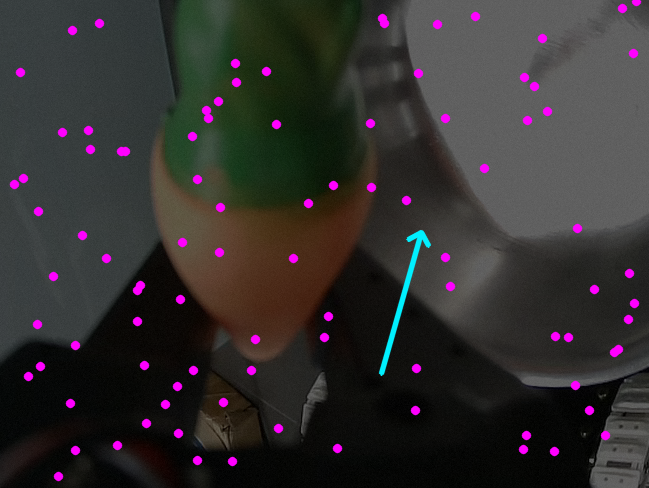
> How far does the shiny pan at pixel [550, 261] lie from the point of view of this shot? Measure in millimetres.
254 mm
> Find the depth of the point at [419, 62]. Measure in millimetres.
267 mm
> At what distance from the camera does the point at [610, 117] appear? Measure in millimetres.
214 mm
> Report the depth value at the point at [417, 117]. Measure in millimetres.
280 mm
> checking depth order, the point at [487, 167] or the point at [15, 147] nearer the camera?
the point at [487, 167]
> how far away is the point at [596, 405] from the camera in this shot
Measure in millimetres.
242 mm
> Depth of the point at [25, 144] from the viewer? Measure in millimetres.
342 mm
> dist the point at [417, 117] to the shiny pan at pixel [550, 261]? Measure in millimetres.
110 mm
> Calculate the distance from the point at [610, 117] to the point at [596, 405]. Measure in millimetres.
159 mm
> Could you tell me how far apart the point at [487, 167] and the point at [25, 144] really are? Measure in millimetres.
342 mm
